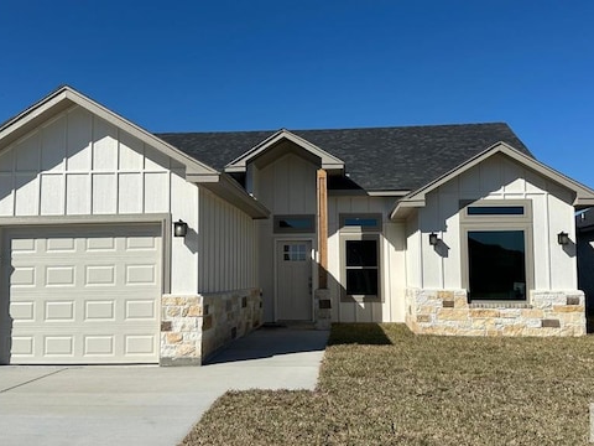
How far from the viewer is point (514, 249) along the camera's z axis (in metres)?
10.9

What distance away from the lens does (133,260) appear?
8.25 meters

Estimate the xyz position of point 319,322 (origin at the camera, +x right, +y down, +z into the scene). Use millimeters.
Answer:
(505, 2204, 12021)

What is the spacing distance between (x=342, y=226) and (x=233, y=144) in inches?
200

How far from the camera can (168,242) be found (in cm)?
805

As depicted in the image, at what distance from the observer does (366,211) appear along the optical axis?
44.3 ft

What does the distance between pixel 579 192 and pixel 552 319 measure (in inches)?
99.5

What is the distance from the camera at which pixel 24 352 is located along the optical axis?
27.0ft

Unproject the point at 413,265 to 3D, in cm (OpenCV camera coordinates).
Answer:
(249, 91, 1160)

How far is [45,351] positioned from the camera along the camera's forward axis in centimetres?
823

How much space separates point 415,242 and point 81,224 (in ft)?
21.9

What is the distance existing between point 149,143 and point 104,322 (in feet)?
9.20

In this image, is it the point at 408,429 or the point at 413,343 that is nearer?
the point at 408,429

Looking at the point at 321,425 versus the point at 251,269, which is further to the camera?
the point at 251,269

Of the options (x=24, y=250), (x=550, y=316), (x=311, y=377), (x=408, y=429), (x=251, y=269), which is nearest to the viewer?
(x=408, y=429)

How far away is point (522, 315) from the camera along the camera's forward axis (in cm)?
1081

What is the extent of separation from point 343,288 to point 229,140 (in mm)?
6417

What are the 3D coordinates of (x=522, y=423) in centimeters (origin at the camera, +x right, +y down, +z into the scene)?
(205, 181, 496)

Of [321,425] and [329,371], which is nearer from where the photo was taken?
[321,425]

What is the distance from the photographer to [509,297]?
10.9 meters

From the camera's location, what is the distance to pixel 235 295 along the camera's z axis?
10.5m

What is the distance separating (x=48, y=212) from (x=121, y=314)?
190cm

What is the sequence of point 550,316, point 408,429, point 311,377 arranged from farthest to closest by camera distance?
point 550,316
point 311,377
point 408,429
